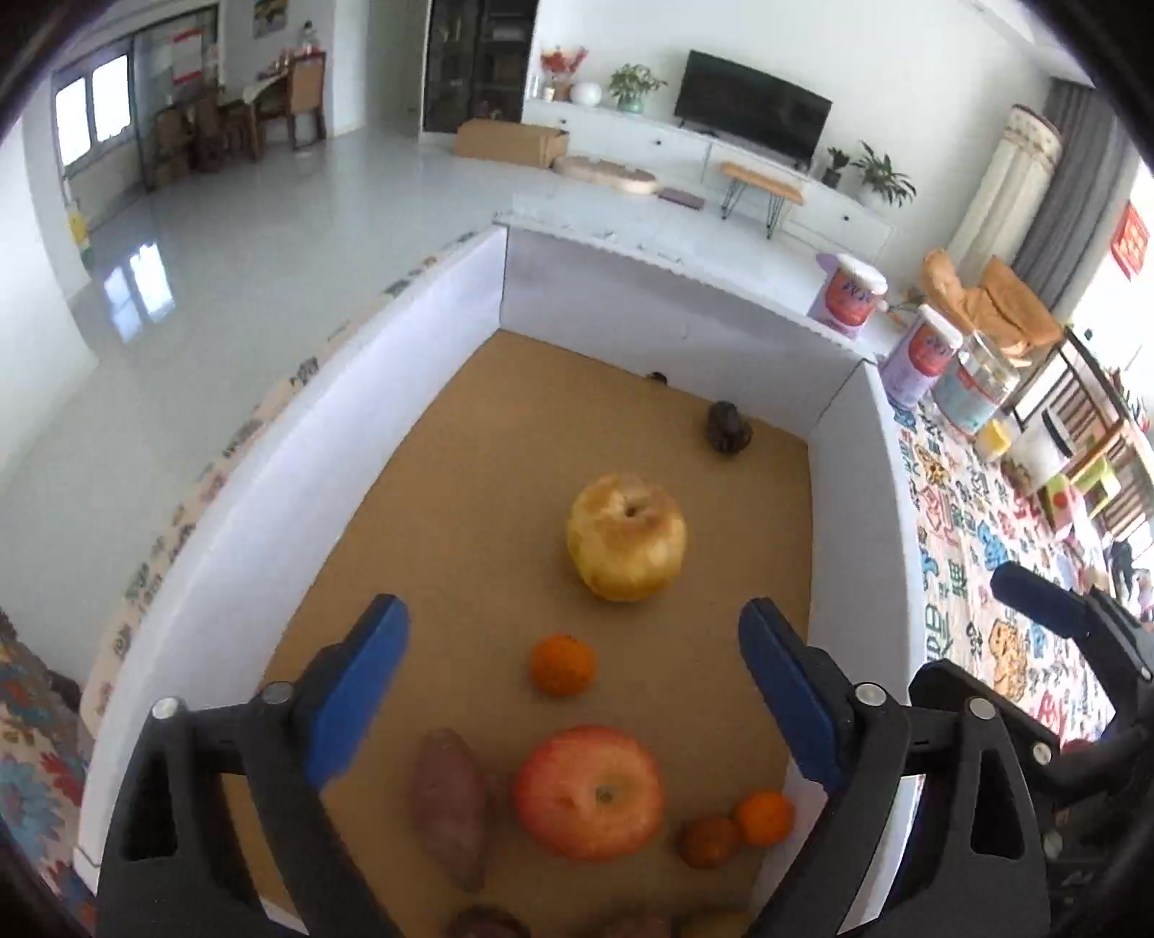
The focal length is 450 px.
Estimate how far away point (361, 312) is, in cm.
35.8
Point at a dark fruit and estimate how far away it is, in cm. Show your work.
Position in the image: (729, 427)
Endpoints: (707, 409), (744, 449)
Apparent size = √((744 − 707)² + (449 − 409)²) = 54 px
True size ≈ 3.9 cm
Distance = focal length × true size ÷ apparent size = 450 × 3.9 ÷ 54 = 32.5 cm
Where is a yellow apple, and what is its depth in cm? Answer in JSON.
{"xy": [625, 537], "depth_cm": 21.2}
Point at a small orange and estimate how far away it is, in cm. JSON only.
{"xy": [565, 664], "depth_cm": 19.3}
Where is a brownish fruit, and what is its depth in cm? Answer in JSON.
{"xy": [710, 841], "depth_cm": 14.6}
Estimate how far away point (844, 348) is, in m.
0.268
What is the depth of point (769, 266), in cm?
179.4
